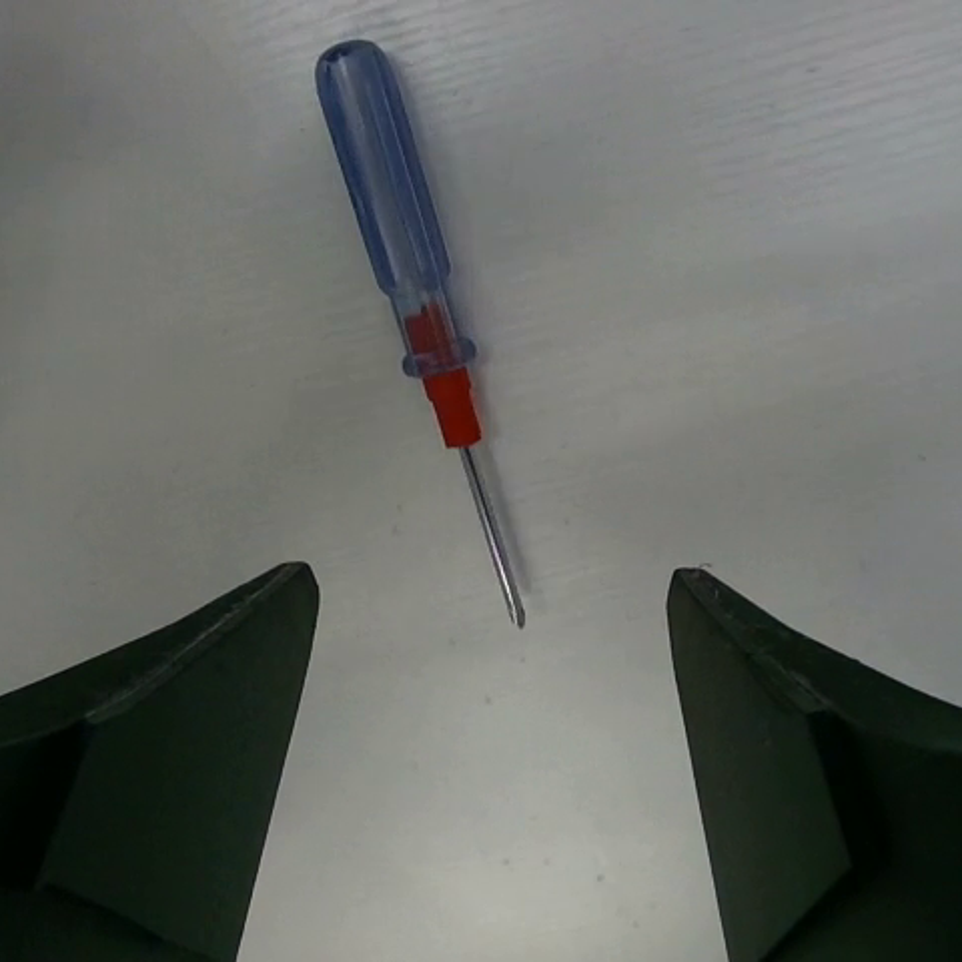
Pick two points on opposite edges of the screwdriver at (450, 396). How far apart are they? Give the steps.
Physical span ≈ 16.9 cm
Opposite edges: (344, 42), (519, 625)
Apparent span = √((519 − 344)² + (625 − 42)²) = 609 px
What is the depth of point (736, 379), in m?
0.221
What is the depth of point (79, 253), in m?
0.219
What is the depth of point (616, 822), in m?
0.284
